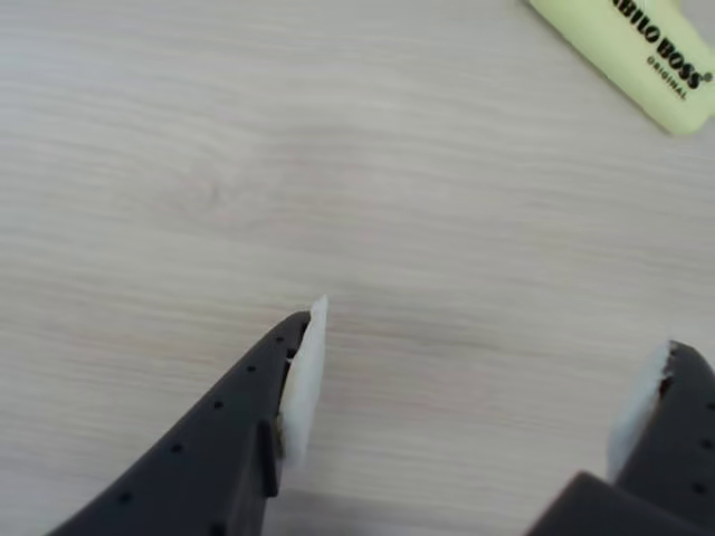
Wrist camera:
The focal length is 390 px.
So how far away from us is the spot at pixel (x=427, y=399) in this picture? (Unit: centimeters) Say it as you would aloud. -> thirteen centimetres
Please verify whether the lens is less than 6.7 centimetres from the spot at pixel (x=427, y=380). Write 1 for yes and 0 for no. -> 0
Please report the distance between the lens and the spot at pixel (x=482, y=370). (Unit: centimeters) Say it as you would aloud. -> thirteen centimetres
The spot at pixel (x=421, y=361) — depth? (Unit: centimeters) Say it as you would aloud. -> thirteen centimetres
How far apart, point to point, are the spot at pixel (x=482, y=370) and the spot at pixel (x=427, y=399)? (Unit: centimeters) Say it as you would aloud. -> two centimetres
